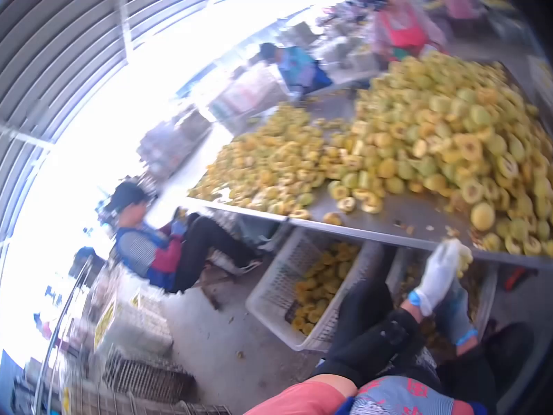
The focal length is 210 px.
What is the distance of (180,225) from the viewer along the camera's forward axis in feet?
3.950

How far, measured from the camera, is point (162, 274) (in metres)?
0.986

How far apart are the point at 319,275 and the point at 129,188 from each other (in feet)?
3.330

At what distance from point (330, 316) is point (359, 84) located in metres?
1.322

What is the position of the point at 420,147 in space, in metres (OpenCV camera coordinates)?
(0.434, -0.174, 0.512)

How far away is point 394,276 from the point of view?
572mm

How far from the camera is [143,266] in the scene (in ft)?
3.080

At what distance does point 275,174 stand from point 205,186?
706 mm

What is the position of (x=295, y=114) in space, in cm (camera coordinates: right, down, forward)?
(14.1, -64.2, 137.7)

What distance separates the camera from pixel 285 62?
4.898 ft

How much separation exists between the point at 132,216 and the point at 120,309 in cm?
89.2

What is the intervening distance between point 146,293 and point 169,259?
62.19 inches

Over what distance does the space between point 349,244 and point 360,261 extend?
1.055 ft

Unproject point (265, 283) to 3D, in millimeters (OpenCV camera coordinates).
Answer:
(-43, 325, 867)

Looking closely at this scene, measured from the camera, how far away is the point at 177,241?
1125 mm

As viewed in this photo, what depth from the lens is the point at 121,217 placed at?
0.911m

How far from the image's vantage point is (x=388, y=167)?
576 mm

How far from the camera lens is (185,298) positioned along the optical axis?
1.578 m
